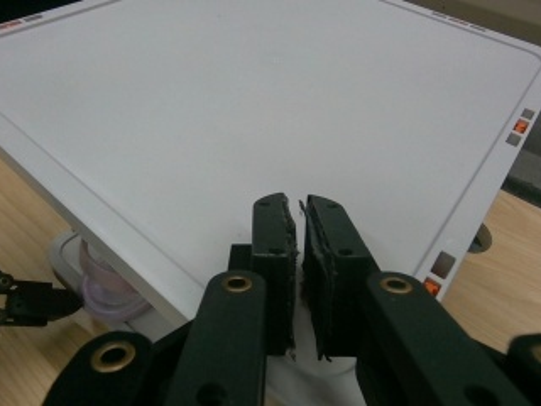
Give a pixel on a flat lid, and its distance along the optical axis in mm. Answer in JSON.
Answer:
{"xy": [244, 109], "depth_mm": 160}

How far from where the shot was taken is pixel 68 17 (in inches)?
8.08

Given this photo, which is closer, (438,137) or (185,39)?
(438,137)

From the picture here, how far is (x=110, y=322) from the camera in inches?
9.83

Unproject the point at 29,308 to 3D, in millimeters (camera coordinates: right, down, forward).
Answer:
(-146, 64, 218)

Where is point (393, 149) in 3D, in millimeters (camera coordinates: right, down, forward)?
(49, -21, 149)

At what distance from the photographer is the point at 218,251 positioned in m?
0.110

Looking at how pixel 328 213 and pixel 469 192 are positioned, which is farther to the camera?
pixel 469 192

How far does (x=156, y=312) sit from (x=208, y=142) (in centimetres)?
16.5

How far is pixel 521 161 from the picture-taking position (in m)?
1.422

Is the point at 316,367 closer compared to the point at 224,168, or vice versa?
the point at 316,367

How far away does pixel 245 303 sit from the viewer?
6.3cm

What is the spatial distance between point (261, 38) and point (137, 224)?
141 millimetres

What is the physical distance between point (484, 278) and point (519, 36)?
1.238m

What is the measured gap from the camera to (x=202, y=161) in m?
0.136

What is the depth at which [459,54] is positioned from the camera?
0.212 meters

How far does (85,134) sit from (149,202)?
4.6 centimetres

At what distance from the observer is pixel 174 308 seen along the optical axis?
95mm

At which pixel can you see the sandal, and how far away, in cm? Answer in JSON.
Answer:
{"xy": [103, 285], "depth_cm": 24.2}
